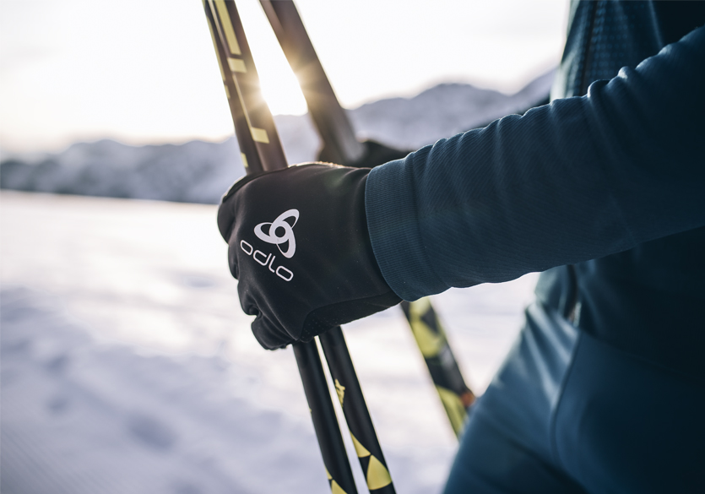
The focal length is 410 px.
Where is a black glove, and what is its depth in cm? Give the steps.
Position in the image: (302, 251)
Edges: (282, 170), (322, 332)
Span in the image = sqrt((322 - 282)^2 + (332 - 170)^2) = 167 px
Physical span: about 10.4 cm
Distance from the camera = focal length * physical span / span in the image = 410 * 10.4 / 167 = 25.5 cm
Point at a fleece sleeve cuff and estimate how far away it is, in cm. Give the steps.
Position in the image: (398, 230)
Edges: (383, 165), (415, 298)
Span in the image = sqrt((415 - 383)^2 + (298 - 165)^2) = 137 px
Physical span: about 7.8 cm
Distance from the camera = focal length * physical span / span in the image = 410 * 7.8 / 137 = 23.3 cm
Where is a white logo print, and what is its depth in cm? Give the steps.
Position in the image: (283, 237)
Edges: (279, 251), (284, 211)
Span in the image = sqrt((284 - 279)^2 + (251 - 211)^2) = 40 px
Physical span: about 2.5 cm
Distance from the camera = focal length * physical span / span in the image = 410 * 2.5 / 40 = 25.6 cm
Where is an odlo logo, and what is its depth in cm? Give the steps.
Position in the image: (275, 241)
Edges: (268, 268), (285, 211)
Span in the image = sqrt((285 - 268)^2 + (268 - 211)^2) = 59 px
Physical span: about 3.7 cm
Distance from the camera = focal length * physical span / span in the image = 410 * 3.7 / 59 = 25.7 cm
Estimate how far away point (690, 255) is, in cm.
25.5
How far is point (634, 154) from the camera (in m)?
0.18
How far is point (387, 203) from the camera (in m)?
0.23
